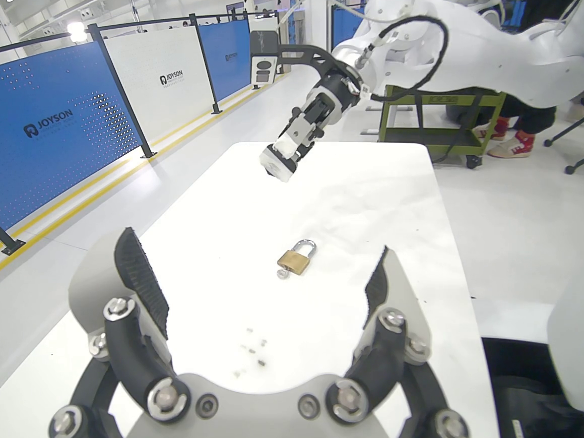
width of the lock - 4.4 centimeters
